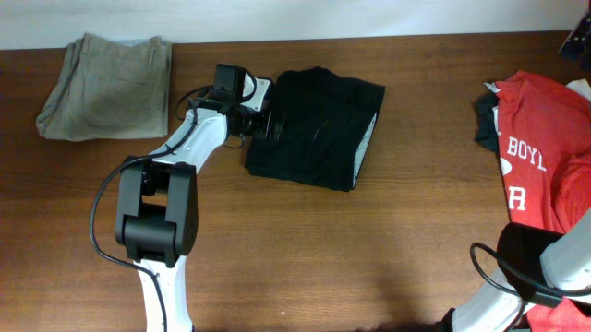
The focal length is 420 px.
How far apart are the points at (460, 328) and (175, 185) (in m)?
0.488
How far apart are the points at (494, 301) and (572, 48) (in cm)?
34.0
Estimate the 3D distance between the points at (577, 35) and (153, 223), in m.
0.555
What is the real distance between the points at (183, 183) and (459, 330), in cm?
48.2
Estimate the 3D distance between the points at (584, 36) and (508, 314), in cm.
37.3
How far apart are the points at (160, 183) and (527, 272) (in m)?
0.462
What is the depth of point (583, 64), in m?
0.474
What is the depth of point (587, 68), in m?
0.475
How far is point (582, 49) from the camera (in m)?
0.491
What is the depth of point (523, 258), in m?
0.487
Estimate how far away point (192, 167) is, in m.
0.540
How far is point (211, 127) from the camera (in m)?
0.658
